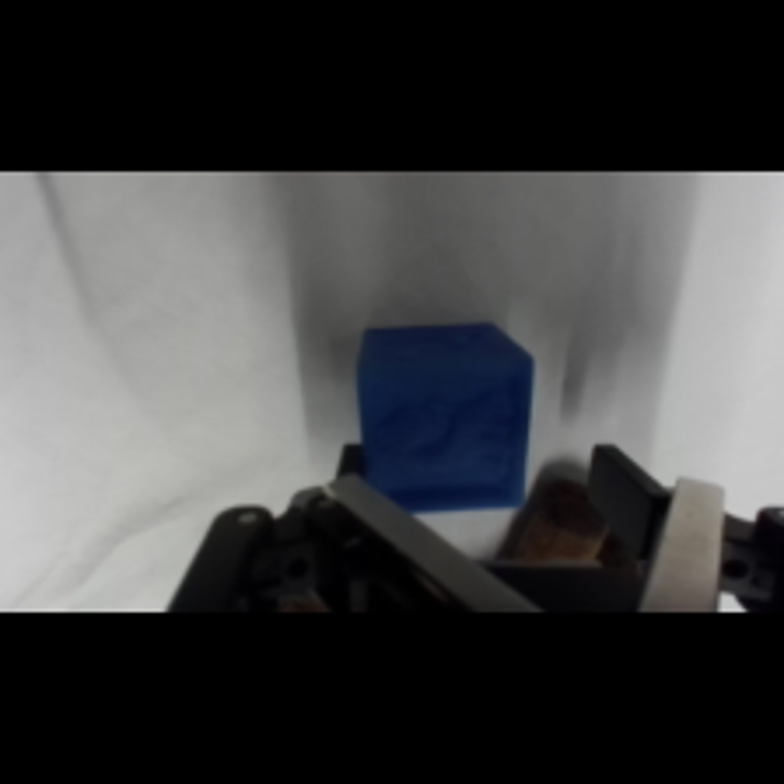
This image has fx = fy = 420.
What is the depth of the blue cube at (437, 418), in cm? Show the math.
Actual size: about 5.4 cm
Edge pixels: (362, 418), (526, 418)
Size in the image = 526 - 362 = 164 px
Distance from the camera = focal length * actual size / size in the image = 420 * 5.4 / 164 = 13.8 cm
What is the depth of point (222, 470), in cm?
19.5
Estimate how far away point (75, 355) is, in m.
0.177
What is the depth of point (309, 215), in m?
0.161
